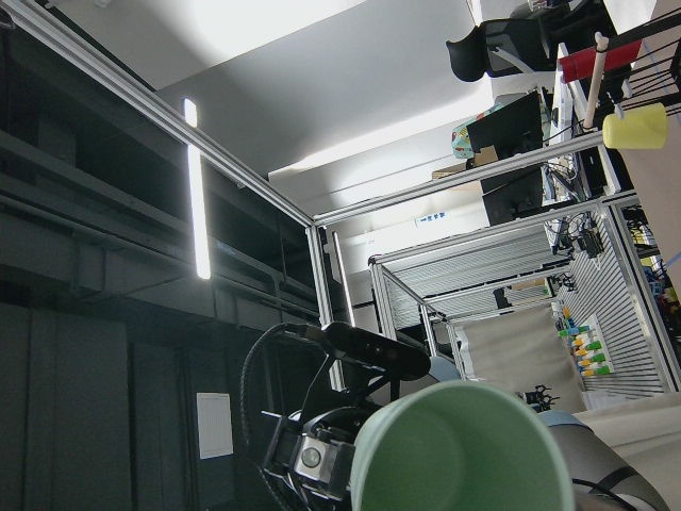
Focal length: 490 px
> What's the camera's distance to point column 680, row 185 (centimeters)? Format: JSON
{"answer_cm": 102.4}
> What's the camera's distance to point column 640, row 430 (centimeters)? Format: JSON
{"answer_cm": 159.6}
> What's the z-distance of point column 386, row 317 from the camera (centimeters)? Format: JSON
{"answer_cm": 202.9}
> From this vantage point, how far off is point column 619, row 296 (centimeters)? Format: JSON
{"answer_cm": 191.7}
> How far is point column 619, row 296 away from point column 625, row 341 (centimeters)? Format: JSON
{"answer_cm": 24.9}
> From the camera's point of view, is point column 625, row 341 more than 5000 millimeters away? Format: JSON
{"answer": false}
